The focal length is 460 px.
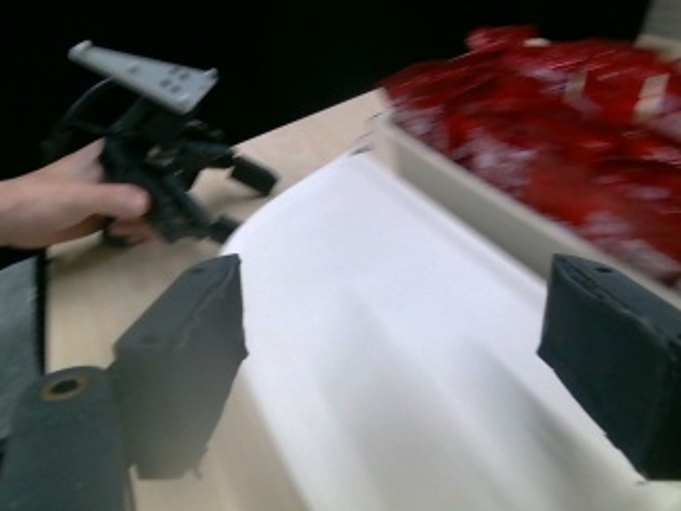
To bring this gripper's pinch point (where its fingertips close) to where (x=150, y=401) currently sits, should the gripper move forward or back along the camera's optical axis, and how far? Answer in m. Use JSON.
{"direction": "back", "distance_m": 0.044}

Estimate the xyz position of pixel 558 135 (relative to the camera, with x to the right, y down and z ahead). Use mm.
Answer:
(66, -36, 138)

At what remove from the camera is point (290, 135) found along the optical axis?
51.8cm

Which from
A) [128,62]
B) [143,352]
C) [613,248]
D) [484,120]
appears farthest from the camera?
[128,62]

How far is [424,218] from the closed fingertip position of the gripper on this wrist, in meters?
0.07

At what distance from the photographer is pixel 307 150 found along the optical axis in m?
0.48

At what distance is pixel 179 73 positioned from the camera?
1.026 feet

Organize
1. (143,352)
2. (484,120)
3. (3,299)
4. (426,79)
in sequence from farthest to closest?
(3,299) → (426,79) → (484,120) → (143,352)

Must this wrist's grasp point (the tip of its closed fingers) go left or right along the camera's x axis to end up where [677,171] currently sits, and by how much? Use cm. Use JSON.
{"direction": "right", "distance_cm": 7.5}

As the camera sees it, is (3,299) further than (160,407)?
Yes

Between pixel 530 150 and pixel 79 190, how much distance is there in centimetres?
29.0

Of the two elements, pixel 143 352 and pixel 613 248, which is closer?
pixel 143 352

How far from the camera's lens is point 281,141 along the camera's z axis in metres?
0.51

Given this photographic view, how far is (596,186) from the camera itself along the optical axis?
11.6 centimetres

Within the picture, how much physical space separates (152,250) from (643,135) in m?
0.37

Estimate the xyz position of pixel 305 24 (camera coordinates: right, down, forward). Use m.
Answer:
(-0.063, -0.416, 0.831)

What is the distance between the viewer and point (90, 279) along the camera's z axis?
0.38 meters

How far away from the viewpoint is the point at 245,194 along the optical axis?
434mm

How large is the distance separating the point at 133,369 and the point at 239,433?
20.6cm

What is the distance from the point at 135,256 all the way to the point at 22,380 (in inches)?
49.14

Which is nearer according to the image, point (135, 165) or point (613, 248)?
point (613, 248)

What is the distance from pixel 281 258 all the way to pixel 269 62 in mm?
749

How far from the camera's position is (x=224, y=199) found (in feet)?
1.42

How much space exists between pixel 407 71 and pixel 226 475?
0.699ft

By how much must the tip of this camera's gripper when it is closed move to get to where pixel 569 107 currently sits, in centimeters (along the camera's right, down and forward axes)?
(6.0, -5.3, 3.0)

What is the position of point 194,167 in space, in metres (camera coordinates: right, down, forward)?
(-0.117, -0.071, 0.374)

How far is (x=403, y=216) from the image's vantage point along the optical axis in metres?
0.18
